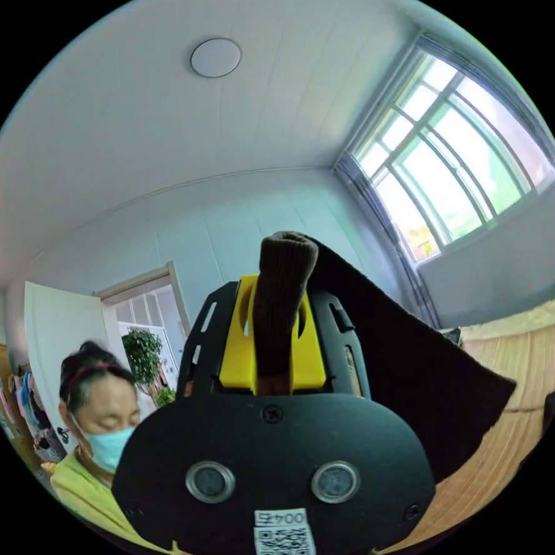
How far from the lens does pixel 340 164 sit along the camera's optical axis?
332.5cm

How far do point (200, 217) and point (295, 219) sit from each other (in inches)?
59.78

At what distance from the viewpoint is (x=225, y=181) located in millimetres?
2849

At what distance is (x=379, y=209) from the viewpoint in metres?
2.902

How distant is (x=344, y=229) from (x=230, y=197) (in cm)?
205.1

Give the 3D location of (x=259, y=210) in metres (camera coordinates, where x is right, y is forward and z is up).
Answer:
(-0.287, 2.753, 1.077)

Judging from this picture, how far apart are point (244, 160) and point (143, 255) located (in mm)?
2336

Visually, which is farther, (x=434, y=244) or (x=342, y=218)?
(x=342, y=218)

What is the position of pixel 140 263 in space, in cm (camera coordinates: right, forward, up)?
(-195.4, 209.3, 22.1)

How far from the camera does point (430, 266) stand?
226.1 cm

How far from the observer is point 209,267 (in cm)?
228.3

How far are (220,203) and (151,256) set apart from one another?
1.352 metres

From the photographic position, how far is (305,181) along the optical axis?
3217 millimetres

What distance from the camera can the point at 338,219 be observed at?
3019 millimetres

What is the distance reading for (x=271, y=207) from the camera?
2824 mm

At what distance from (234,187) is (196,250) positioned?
1335 millimetres

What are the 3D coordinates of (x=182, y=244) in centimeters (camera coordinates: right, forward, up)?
(-136.3, 232.4, 49.1)

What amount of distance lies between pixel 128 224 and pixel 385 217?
4489 mm

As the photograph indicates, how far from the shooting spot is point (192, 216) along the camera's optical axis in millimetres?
2501
